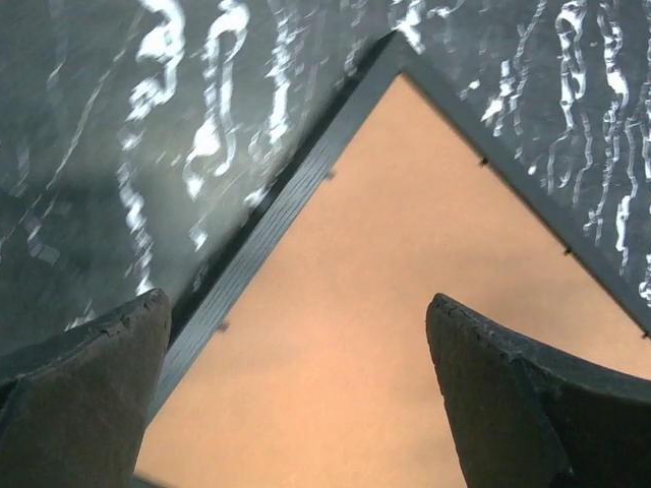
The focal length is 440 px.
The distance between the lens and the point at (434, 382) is 13.5 in.
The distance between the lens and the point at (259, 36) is 10.9 in.
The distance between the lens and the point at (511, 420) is 3.6 in.
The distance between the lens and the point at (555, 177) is 15.3 in.
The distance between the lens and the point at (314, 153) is 11.2 in.
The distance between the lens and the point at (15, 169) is 9.2 in.
